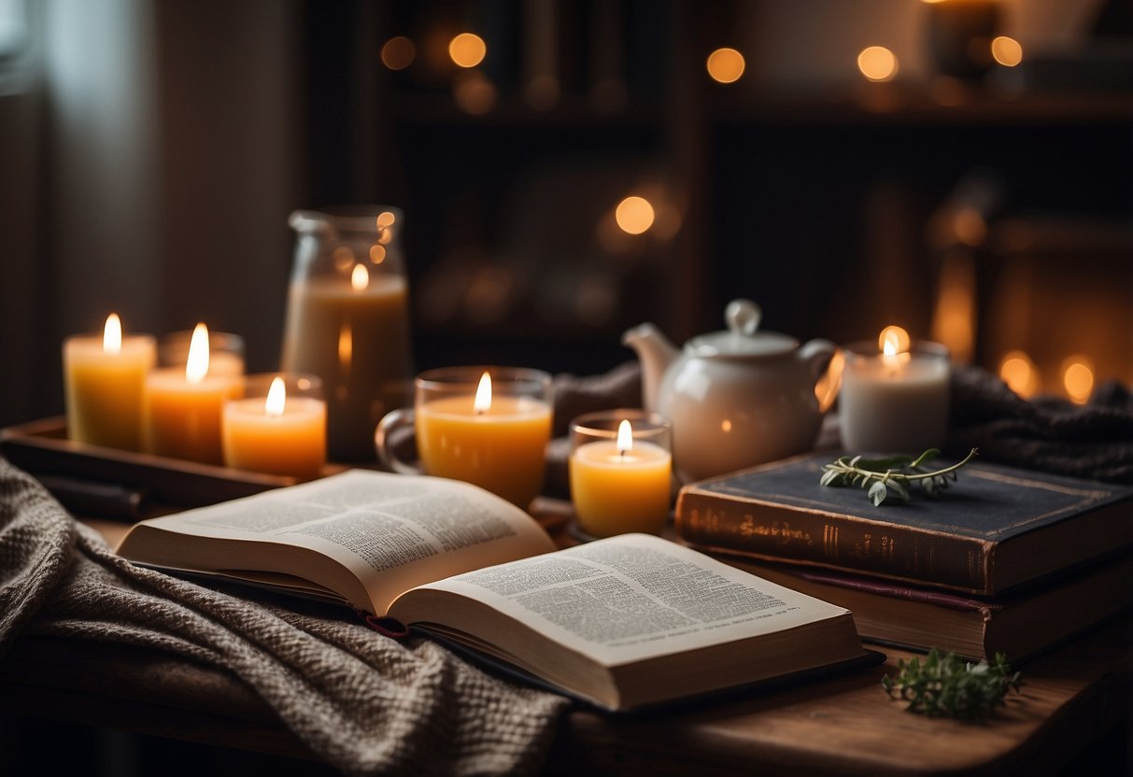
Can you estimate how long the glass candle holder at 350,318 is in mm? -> About 163 mm
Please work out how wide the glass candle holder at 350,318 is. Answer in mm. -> About 79 mm
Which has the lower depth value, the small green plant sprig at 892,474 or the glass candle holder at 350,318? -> The small green plant sprig
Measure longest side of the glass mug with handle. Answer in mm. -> About 100 mm
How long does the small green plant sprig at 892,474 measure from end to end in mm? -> About 82 mm
